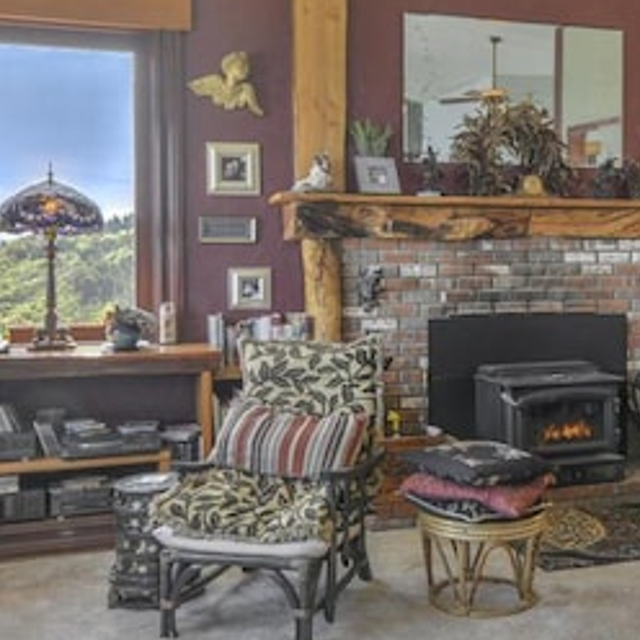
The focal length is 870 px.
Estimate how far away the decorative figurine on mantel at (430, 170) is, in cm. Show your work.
Opposite edges: (430, 144), (430, 195)
Actual size ≈ 25.4 cm
Size in the image = 195 - 144 = 51 px
Depth = focal length * actual size / size in the image = 870 * 25.4 / 51 = 433.3 cm
